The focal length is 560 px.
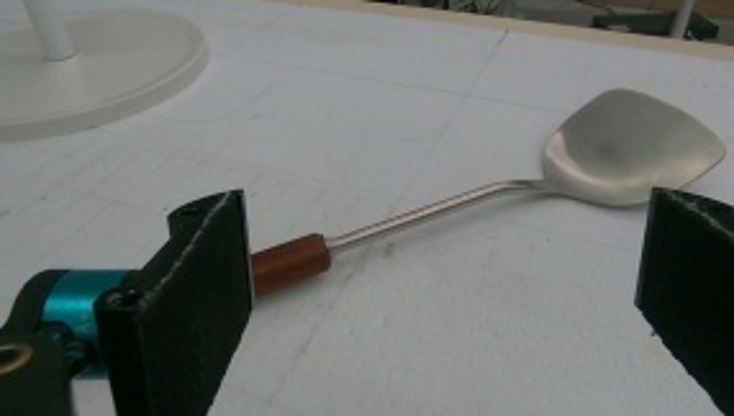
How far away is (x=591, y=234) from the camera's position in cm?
26.0

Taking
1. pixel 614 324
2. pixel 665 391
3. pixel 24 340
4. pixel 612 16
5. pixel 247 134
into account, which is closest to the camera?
pixel 24 340

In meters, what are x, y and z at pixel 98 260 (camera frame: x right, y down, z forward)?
(-0.122, 0.024, 0.258)

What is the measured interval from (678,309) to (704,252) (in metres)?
0.012

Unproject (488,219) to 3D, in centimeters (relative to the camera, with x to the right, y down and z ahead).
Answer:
(6.0, 0.6, 27.2)

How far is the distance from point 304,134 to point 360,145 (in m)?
0.037

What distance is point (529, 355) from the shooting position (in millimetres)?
207

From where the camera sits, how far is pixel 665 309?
0.095 metres

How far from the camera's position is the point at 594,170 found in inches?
11.47

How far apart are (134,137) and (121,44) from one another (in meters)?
0.131

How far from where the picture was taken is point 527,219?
0.887ft

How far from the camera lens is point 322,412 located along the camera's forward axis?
19.3cm

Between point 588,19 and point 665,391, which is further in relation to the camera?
point 588,19

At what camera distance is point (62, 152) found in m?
0.334

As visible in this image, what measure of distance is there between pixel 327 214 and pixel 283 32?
0.261 metres

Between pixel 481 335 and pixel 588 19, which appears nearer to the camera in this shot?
pixel 481 335

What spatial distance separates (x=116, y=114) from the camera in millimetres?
361

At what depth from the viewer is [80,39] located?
448 millimetres

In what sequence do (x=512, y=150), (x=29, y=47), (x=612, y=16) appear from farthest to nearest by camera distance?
(x=612, y=16), (x=29, y=47), (x=512, y=150)

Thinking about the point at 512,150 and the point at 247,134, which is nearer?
the point at 512,150

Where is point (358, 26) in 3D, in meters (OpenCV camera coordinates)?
(-0.007, -0.158, 0.484)

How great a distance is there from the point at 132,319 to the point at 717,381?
82 millimetres
